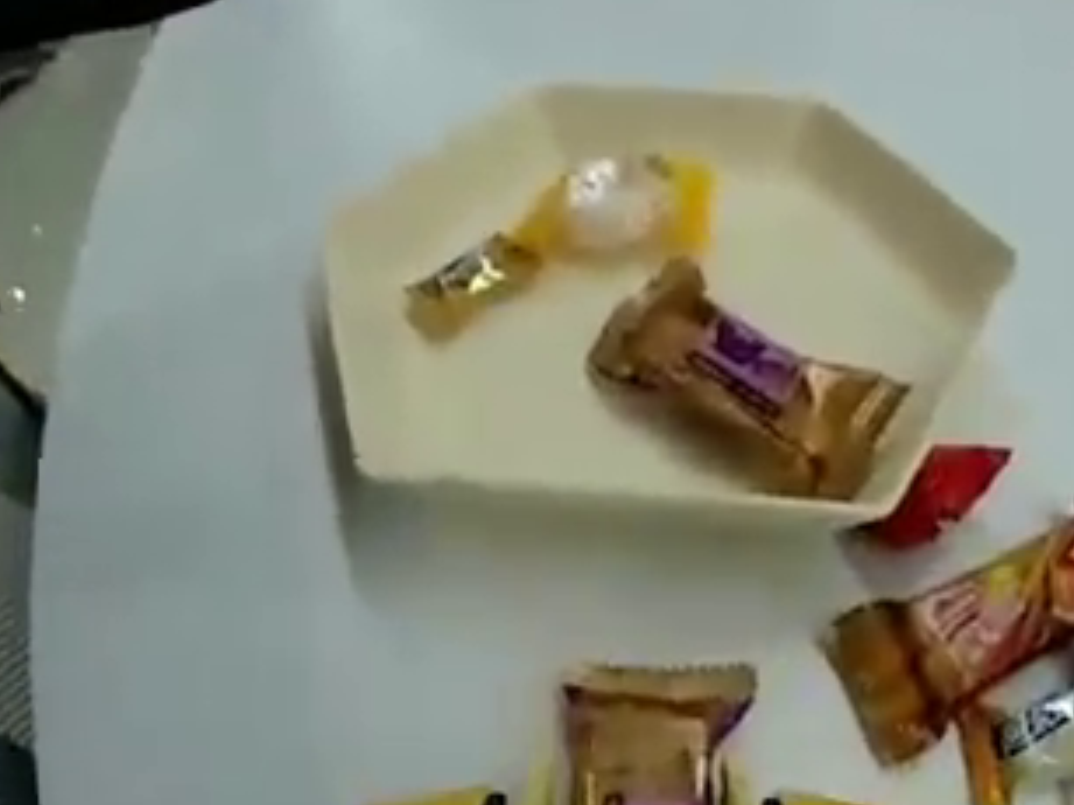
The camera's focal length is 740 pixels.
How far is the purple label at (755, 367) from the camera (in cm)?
18.9
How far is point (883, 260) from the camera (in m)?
0.239
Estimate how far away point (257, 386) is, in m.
0.225
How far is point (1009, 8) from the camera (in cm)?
47.5
